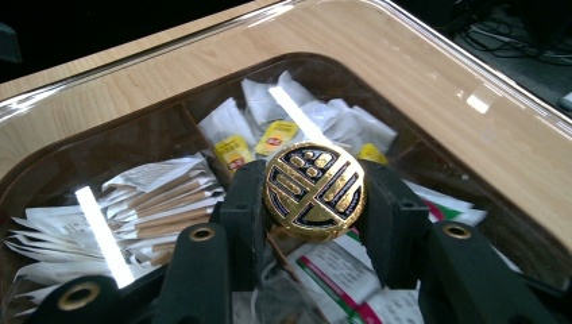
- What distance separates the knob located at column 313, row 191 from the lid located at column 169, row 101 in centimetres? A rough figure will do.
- Looks like 16 centimeters.
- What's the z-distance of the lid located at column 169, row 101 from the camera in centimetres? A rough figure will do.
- Its depth is about 22 centimeters.
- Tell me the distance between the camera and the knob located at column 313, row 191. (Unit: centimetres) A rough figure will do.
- Estimated at 9 centimeters.
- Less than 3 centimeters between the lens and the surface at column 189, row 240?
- No.
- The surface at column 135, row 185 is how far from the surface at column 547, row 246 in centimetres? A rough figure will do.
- Around 25 centimeters, point to point.
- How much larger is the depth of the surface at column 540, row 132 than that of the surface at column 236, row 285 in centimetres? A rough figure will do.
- Around 21 centimeters, I think.
